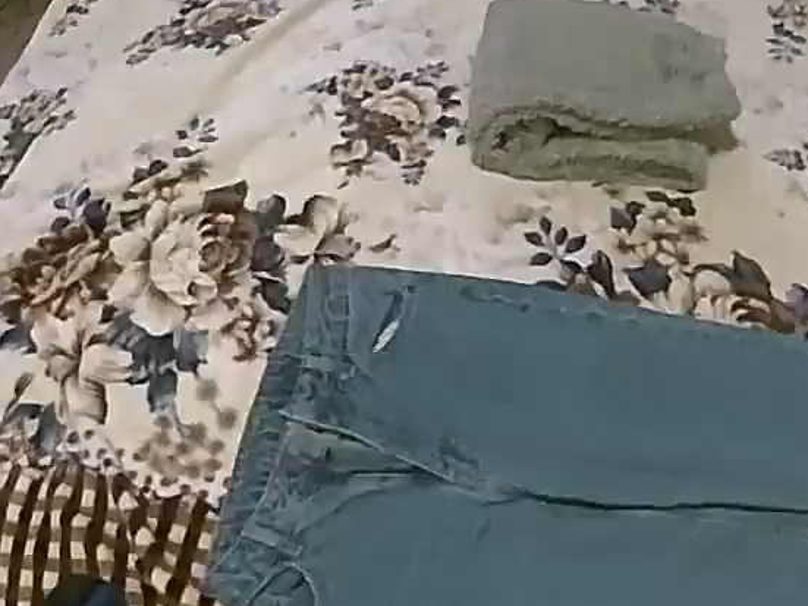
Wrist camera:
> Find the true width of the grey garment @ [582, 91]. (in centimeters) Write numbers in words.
thirty centimetres
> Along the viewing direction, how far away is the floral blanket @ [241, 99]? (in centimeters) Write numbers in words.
one hundred nine centimetres
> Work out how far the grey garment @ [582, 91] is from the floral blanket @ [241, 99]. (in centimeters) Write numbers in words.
forty-four centimetres
